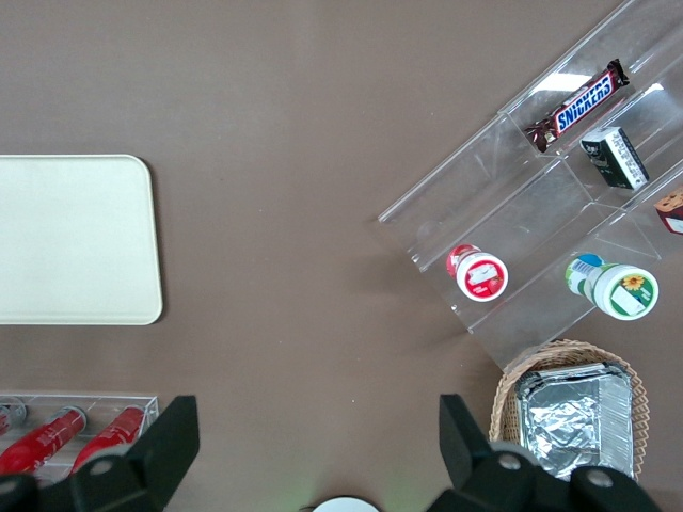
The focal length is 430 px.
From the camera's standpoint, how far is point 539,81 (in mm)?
563

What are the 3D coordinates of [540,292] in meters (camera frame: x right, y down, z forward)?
(0.265, 0.055, 0.586)

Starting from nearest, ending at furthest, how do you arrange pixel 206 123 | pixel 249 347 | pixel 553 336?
pixel 553 336, pixel 206 123, pixel 249 347

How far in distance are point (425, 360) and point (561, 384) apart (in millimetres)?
188

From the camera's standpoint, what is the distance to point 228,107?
23.27 inches

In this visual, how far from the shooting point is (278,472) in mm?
710

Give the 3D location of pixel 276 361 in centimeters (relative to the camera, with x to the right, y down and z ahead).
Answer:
(-11.2, 17.1, 66.7)

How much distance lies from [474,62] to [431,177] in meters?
0.16

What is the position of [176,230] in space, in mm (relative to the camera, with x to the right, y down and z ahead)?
(-254, -33, 629)

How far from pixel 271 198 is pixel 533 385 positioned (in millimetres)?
444

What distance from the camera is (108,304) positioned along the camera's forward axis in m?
0.66

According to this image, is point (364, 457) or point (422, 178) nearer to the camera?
point (422, 178)

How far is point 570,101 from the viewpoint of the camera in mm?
513

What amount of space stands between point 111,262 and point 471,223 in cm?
53.6

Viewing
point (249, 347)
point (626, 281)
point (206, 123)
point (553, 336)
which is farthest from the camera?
point (249, 347)

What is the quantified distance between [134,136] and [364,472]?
0.63 m

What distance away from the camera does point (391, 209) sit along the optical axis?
1.995 feet

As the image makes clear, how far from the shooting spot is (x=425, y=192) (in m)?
0.60

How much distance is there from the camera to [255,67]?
57.8cm

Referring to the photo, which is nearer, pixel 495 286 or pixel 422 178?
pixel 495 286

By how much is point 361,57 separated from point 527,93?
227mm

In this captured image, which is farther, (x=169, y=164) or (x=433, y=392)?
(x=433, y=392)

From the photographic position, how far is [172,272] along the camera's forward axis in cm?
64.3
